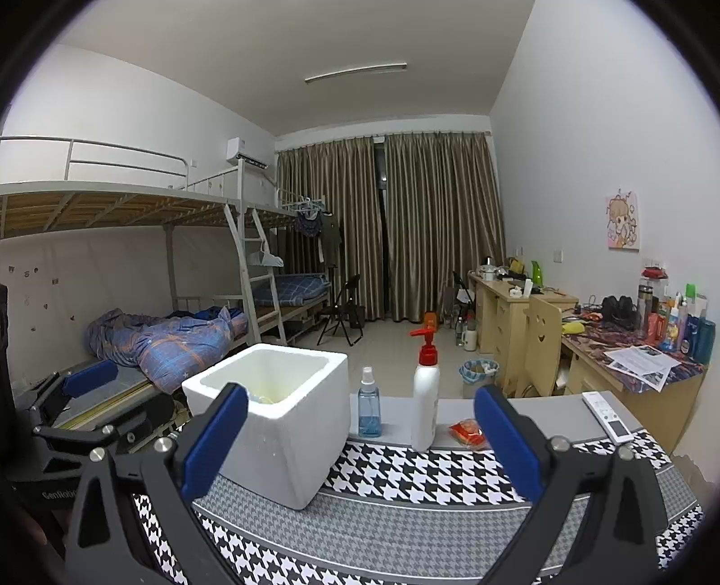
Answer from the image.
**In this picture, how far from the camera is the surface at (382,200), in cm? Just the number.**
388.1

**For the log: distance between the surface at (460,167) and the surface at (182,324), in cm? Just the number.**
378.4

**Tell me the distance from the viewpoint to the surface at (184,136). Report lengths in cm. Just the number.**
212.9

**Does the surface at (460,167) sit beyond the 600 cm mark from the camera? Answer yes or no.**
No

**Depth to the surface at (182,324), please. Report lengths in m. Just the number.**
1.532

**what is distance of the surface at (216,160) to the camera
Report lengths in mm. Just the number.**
2718

